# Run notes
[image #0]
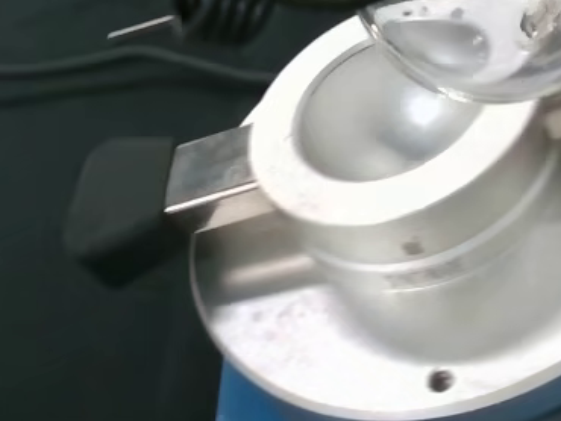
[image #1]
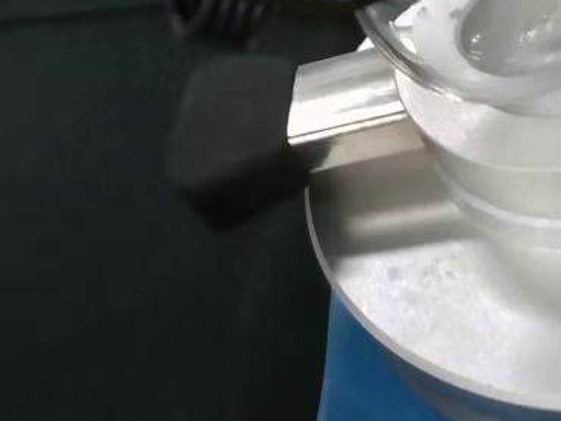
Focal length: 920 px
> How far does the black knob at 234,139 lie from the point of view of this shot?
21 cm from the camera.
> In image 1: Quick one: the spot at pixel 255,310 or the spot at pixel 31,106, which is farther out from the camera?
That's the spot at pixel 31,106.
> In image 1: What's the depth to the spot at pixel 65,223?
The spot at pixel 65,223 sits about 40 cm away.
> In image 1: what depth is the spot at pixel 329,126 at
Roughly 21 cm.
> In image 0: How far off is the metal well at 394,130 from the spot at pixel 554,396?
~7 cm
